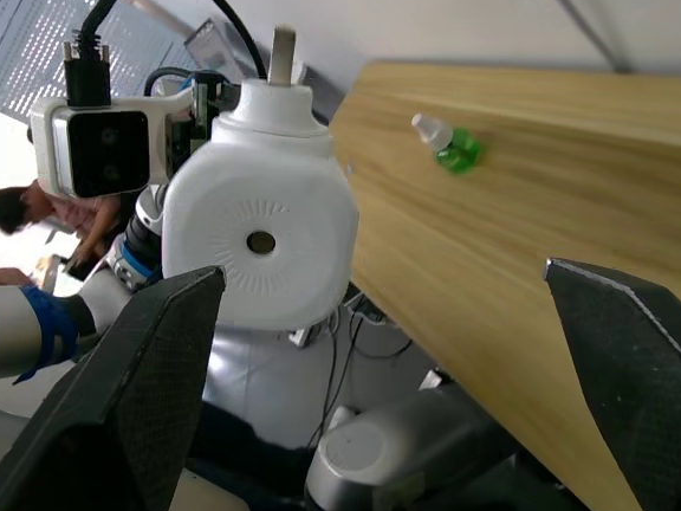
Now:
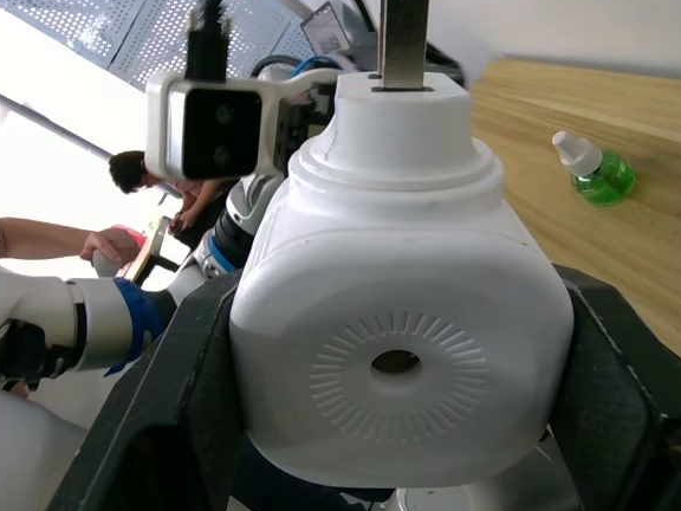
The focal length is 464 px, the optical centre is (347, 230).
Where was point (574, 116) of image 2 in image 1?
[432, 105]
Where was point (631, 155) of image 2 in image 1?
[477, 131]
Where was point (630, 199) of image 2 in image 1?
[479, 166]
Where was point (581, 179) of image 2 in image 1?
[440, 154]
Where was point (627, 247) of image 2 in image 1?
[479, 204]
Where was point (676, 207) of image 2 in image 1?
[511, 166]
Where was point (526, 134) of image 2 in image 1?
[397, 124]
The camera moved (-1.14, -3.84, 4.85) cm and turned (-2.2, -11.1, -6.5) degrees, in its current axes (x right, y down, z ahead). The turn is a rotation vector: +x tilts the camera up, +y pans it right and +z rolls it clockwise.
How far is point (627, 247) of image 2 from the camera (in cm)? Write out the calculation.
In image 1: (479, 204)
Lens distortion: small
Without the rotation = (479, 204) rotated by (2.2, 11.1, 6.5) degrees = (587, 205)
Shift in y = 205 − 247 = -42 px
Pixels from centre = 205 − 230 = -25 px
Depth = (focal length × move down − pixels from centre × move ahead) ÷ shift = (464 × (-3.84) − (-25) × 4.85) ÷ (-42) = (-1781.76 − (-121.25)) ÷ (-42) = -1660.51 ÷ (-42) = 39.5 cm
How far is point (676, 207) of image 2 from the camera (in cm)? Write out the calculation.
In image 1: (511, 166)
Lens distortion: too large to triangulate
Depth ≈ 38.0 cm
